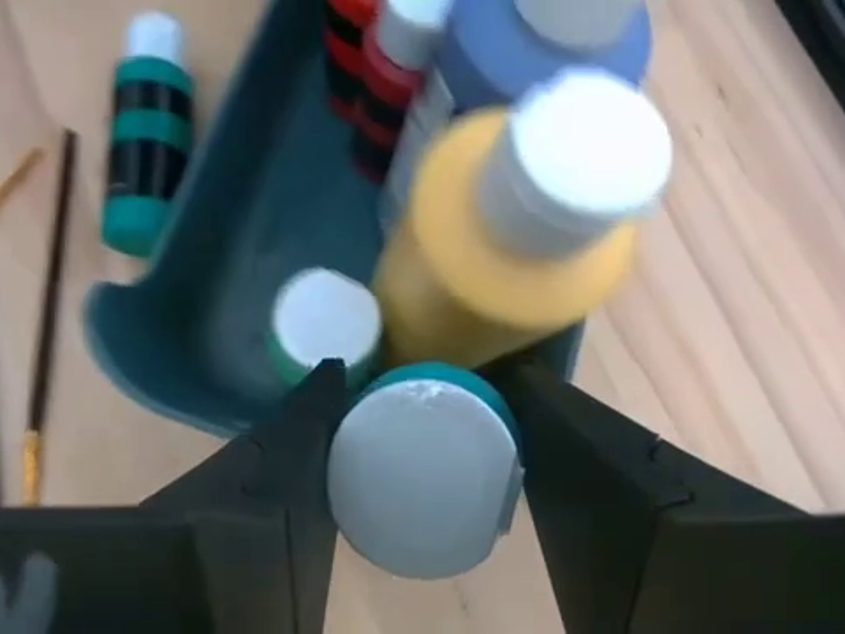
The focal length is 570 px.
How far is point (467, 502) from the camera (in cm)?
8.1
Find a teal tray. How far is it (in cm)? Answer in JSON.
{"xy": [273, 201], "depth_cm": 25.7}
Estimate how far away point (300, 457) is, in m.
0.07
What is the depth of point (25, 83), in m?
0.26
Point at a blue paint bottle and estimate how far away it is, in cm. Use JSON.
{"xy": [516, 41], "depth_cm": 12.5}
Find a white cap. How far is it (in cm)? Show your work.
Position in the image: (574, 176)
Endpoints: (530, 90), (606, 231)
Apparent size = √((606 − 530)² + (231 − 90)²) = 160 px
Real size ≈ 2.7 cm
Distance from the camera = focal length × real size ÷ apparent size = 570 × 2.7 ÷ 160 = 9.6 cm
